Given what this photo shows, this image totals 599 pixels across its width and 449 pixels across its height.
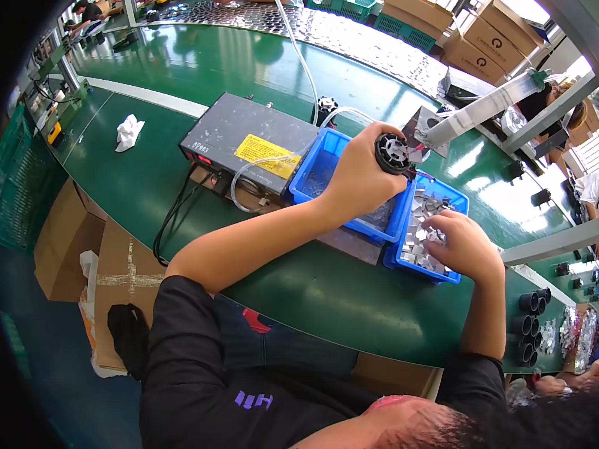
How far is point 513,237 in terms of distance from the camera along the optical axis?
1.467 ft

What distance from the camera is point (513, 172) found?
1.655 ft

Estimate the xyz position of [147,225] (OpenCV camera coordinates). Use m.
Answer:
(-0.359, 0.004, 0.452)

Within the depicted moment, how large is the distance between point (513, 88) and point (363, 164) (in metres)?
0.207

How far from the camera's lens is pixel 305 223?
28.0 cm

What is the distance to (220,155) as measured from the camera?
1.188 feet

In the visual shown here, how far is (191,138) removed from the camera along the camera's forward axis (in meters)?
0.367

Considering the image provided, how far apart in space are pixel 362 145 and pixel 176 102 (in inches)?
19.56

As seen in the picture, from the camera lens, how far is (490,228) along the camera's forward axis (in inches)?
17.91

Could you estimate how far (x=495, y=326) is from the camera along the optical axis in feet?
0.807

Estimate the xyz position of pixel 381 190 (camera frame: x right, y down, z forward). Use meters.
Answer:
(0.094, -0.040, 0.253)

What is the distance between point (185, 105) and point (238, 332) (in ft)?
1.844

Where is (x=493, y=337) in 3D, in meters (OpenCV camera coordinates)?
(0.317, 0.198, 0.249)

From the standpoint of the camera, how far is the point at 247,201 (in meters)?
0.408

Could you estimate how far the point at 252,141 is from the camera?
14.71 inches
